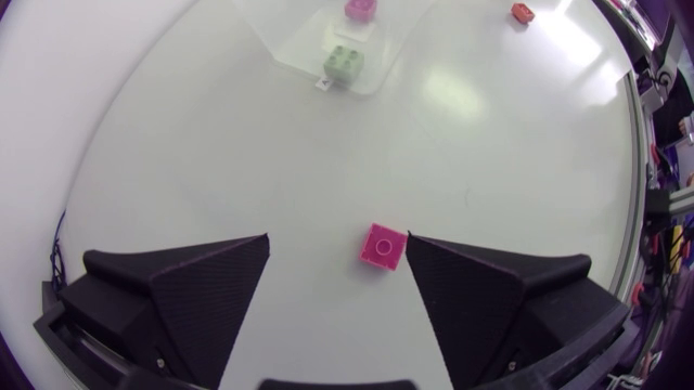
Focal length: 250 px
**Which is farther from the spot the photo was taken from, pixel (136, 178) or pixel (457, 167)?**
pixel (136, 178)

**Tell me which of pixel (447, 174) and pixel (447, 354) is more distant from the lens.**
pixel (447, 174)

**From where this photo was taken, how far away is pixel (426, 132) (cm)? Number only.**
23.3

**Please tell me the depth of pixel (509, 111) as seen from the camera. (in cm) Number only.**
23.0

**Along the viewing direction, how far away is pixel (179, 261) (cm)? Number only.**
5.1

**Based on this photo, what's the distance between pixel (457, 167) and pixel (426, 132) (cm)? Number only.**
4.6

